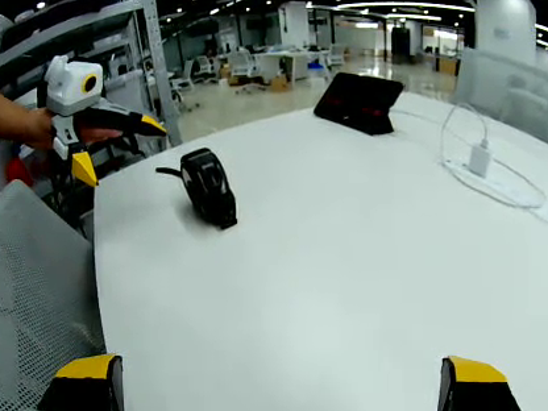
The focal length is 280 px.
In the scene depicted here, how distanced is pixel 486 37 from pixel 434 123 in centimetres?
396.2

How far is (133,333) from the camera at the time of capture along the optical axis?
222 millimetres

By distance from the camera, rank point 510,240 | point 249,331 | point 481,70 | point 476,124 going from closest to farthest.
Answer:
point 249,331 < point 510,240 < point 476,124 < point 481,70

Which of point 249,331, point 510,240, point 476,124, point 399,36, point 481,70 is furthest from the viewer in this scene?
point 399,36

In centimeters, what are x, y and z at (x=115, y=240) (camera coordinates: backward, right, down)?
(-35.1, -22.8, 4.7)

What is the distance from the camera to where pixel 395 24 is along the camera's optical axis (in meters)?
4.799

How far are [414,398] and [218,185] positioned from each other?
30.8 centimetres

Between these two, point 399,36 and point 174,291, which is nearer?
point 174,291

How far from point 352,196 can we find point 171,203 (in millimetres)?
266

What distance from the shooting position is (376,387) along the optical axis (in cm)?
16.4

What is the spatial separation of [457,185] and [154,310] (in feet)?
1.469

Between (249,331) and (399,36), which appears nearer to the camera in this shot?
(249,331)

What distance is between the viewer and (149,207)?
1.343ft

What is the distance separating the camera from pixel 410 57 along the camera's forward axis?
15.738ft

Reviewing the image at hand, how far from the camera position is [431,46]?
4.507 metres

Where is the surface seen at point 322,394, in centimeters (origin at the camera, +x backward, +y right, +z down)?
(-16.7, 3.4, 13.8)

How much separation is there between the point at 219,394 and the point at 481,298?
255mm

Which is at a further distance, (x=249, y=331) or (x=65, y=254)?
(x=65, y=254)

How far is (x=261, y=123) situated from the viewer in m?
0.674

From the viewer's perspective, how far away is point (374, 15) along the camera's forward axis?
4.884 metres

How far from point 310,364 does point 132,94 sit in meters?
1.363

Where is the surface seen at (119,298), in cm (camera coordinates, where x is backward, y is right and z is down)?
(-26.1, -17.2, 10.0)

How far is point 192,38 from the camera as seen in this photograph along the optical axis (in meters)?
5.082
